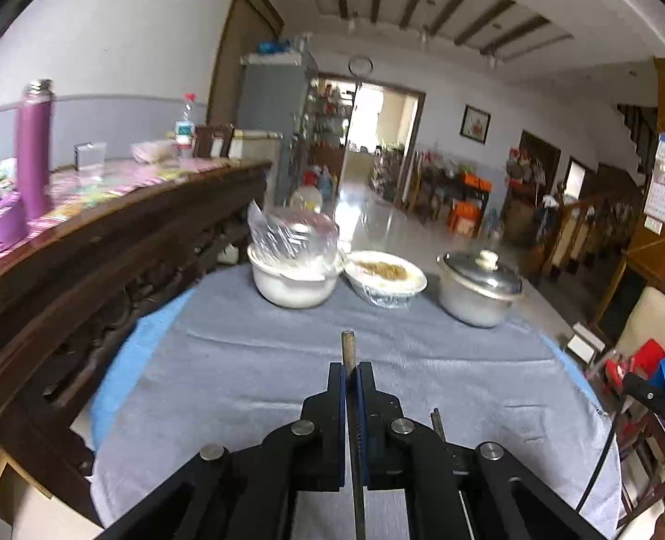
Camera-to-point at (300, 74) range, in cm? 237.8 centimetres
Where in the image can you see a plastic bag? (292, 238)
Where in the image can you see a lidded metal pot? (480, 293)
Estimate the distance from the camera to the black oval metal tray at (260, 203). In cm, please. black oval metal tray not visible
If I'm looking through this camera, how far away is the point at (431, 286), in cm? 70.5 centimetres
